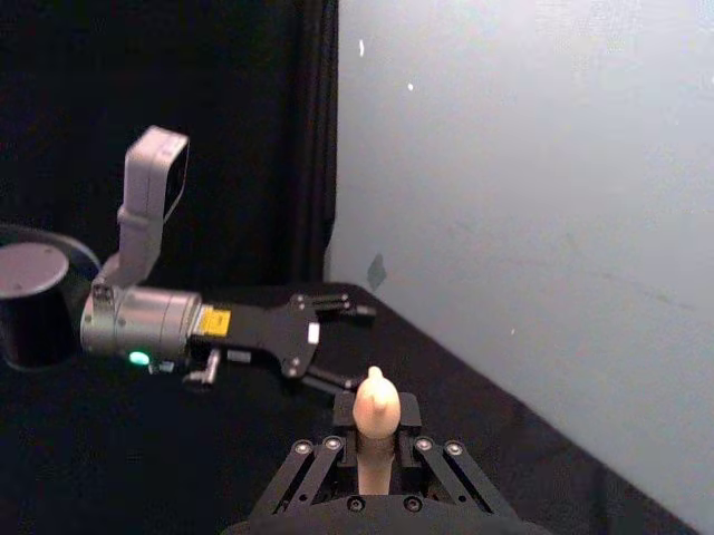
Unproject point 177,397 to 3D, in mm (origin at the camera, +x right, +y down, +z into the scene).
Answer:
(-198, 146, 491)

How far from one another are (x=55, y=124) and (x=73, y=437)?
614 millimetres

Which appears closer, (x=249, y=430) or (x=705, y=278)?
(x=705, y=278)

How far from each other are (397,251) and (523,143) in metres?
0.303

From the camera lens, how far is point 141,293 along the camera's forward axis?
32.7 cm

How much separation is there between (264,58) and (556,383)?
2.609ft

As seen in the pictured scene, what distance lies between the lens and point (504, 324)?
0.546m

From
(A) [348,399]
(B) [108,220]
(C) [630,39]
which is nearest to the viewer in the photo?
(A) [348,399]

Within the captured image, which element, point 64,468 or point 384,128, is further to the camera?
point 384,128

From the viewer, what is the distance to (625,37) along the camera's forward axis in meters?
0.394

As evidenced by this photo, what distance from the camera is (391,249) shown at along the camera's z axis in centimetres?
77.4

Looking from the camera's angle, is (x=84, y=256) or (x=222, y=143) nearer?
(x=84, y=256)

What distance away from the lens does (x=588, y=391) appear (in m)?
0.448

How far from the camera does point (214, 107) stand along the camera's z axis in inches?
34.46

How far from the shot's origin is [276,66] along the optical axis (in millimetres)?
899

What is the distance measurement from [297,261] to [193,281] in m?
0.230

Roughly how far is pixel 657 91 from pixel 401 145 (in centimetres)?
40.3

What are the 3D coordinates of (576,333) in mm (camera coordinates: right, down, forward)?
(232, 69, 457)

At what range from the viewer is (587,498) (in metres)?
0.378

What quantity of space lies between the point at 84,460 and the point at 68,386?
13.8cm

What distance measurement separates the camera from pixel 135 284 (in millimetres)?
334

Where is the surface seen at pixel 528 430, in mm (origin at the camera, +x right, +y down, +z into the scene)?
(185, 174, 465)

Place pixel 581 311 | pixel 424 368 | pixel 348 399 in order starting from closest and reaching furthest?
1. pixel 348 399
2. pixel 581 311
3. pixel 424 368
